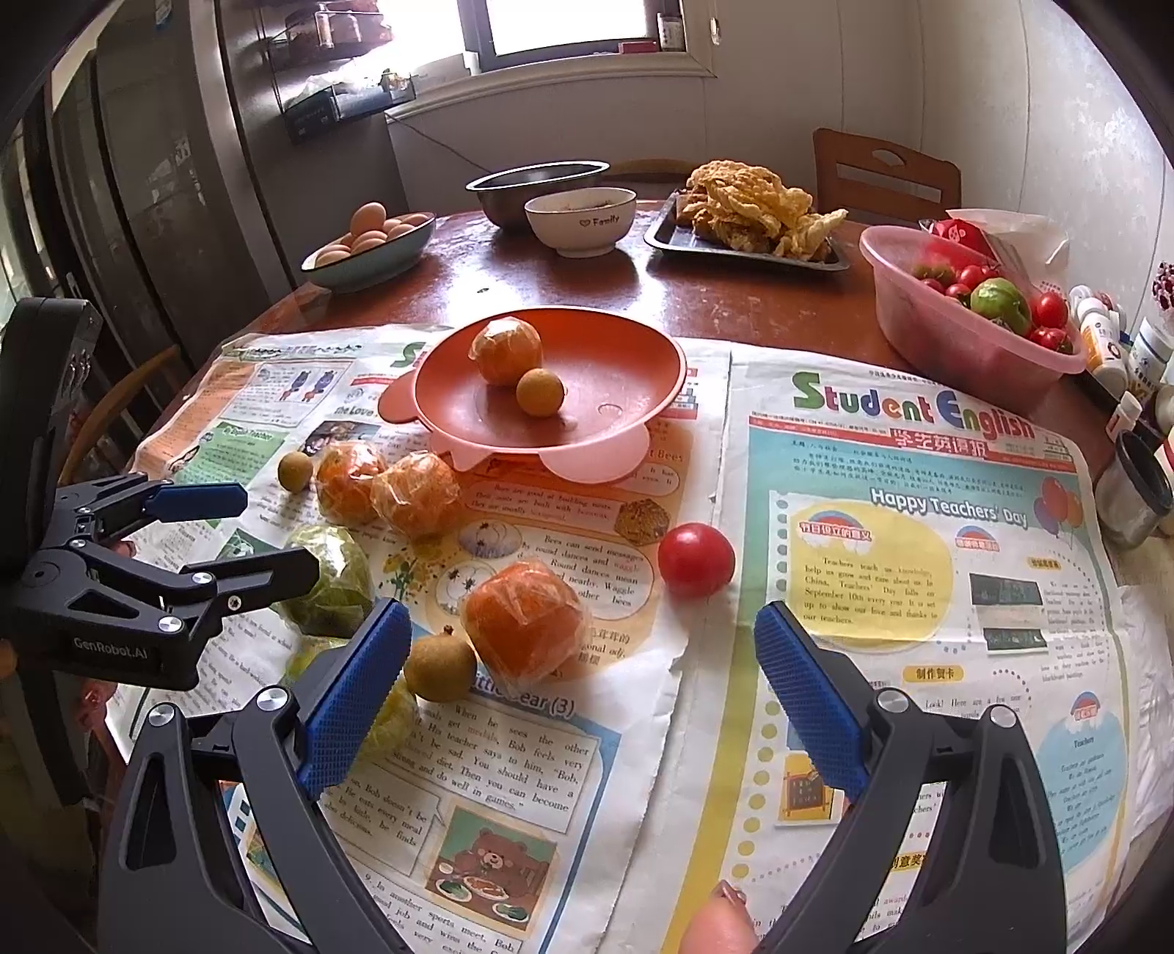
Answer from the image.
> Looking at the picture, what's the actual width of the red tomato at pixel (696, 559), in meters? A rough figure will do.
0.03 meters
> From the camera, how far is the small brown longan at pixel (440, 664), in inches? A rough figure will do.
5 inches
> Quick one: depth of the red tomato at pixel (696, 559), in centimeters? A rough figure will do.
15 centimeters
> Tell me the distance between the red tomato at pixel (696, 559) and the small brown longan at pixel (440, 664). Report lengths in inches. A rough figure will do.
4 inches
